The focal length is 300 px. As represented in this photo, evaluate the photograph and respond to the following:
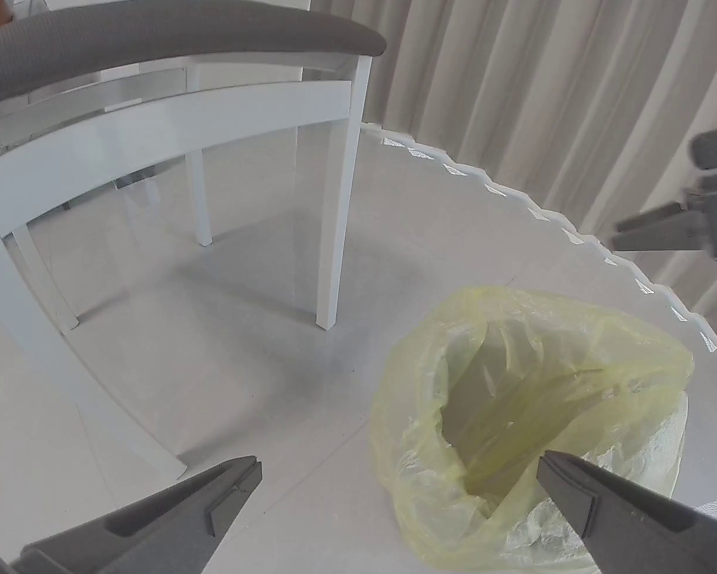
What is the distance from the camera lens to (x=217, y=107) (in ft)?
0.603

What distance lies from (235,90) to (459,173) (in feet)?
4.261

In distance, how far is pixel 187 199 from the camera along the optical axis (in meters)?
0.824

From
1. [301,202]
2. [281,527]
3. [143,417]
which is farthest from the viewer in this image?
[301,202]

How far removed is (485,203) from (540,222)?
9.59 inches

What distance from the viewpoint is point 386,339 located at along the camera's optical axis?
0.549 m

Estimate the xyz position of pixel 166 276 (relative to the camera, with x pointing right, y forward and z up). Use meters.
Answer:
(-0.408, 0.593, 0.028)

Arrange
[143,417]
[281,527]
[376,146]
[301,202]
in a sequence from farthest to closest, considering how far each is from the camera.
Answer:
[376,146] → [301,202] → [143,417] → [281,527]

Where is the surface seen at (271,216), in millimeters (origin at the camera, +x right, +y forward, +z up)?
(-235, 801, 188)

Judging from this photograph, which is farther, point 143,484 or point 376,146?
point 376,146

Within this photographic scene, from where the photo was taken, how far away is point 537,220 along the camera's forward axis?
108.3cm

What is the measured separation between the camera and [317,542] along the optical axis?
29.8 cm

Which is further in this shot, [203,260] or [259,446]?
[203,260]

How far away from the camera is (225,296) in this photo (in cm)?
57.3

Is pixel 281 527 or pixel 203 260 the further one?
pixel 203 260

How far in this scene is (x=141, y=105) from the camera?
0.486 ft

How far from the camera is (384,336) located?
554 mm

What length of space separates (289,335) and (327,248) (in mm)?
183

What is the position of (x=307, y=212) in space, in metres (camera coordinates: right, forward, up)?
(-0.144, 0.840, 0.207)

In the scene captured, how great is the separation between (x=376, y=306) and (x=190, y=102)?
0.491m

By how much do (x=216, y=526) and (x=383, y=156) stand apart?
4.569ft

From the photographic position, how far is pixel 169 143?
16.9cm

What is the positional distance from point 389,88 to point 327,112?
4.657ft
